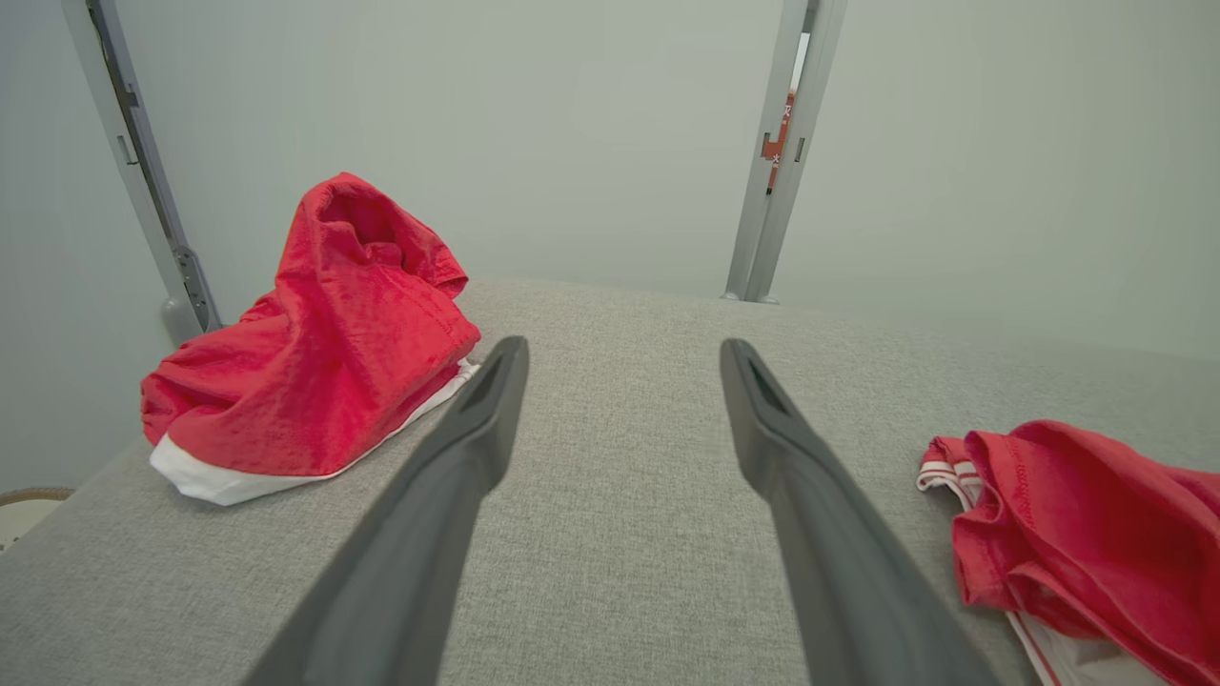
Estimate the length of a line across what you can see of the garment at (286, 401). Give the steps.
Actual size ≈ 20.3 cm
Endpoints: (202, 499), (433, 232)
Size in the image = √((433 − 202)² + (499 − 232)²) = 353 px
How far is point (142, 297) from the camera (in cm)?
58.5
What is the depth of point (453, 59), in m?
0.661
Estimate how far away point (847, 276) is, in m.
0.780
